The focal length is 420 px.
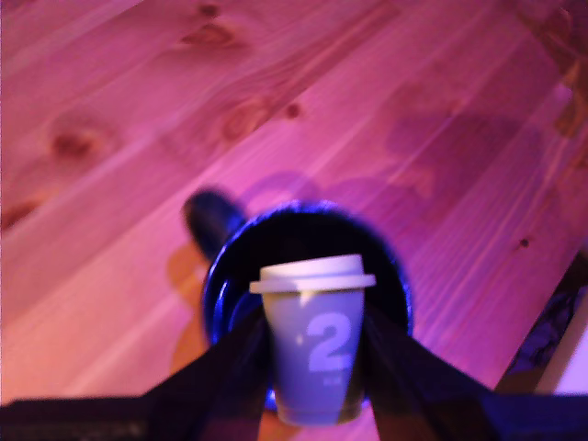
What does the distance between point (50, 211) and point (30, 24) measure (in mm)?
148

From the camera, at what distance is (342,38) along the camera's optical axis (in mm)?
341

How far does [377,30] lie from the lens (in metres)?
0.350

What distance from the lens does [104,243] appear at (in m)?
0.249

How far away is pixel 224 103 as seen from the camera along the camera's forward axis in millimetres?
299

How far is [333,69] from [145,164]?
16.1 centimetres

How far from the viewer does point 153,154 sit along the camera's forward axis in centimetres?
27.5

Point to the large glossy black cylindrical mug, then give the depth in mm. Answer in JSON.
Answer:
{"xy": [310, 232], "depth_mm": 187}

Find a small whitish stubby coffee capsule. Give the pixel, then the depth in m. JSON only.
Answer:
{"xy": [314, 335], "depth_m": 0.101}

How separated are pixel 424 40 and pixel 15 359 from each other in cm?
36.7

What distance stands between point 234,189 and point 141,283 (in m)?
0.082

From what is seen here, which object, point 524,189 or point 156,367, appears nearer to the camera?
point 156,367

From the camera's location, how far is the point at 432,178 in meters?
0.303

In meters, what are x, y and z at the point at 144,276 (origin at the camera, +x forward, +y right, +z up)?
(0.246, -0.087, -0.033)

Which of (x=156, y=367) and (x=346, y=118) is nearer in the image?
(x=156, y=367)

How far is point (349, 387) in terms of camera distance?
10.3 cm

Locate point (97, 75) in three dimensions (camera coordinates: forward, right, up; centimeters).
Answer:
(29.1, -13.5, 10.1)

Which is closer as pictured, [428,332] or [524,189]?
[428,332]

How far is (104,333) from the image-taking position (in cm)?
23.1
